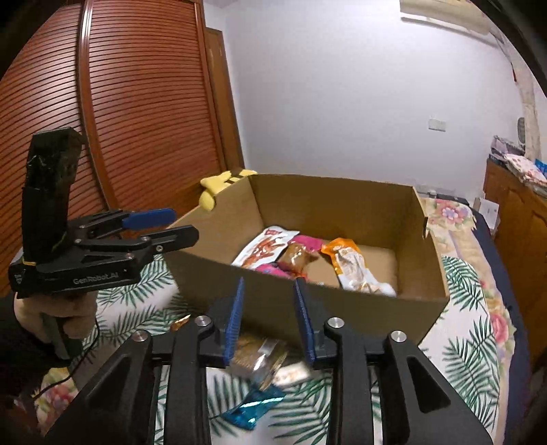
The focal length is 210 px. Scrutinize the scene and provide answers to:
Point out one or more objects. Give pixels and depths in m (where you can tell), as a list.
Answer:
- slatted wooden wardrobe (137, 103): 0.637 m
- orange-and-clear pack (352, 267)
- leaf-print bedspread (468, 342)
- yellow plush toy (219, 188)
- open cardboard box (342, 308): 0.144 m
- white chicken-feet pack (263, 246): 0.370 m

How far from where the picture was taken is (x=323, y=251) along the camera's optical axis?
349 millimetres

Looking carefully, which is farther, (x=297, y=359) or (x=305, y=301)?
(x=297, y=359)

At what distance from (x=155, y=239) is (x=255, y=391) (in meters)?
0.171

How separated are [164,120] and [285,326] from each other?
0.964m

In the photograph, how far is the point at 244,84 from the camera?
1778mm

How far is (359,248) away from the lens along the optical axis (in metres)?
0.353

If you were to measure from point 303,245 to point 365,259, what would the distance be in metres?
0.110

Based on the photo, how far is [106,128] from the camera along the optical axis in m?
0.549

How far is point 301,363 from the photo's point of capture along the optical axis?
0.186 meters

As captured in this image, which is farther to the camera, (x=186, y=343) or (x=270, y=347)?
(x=270, y=347)

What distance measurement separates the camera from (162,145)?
0.812 m

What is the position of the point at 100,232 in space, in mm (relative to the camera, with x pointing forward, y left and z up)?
(159, 165, -5)

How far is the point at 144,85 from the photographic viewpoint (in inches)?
25.11

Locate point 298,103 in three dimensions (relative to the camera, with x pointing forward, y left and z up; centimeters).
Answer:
(168.8, -28.2, 114.0)

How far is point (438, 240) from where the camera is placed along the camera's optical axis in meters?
0.695

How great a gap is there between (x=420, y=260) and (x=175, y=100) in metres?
1.083

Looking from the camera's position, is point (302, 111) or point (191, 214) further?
point (302, 111)
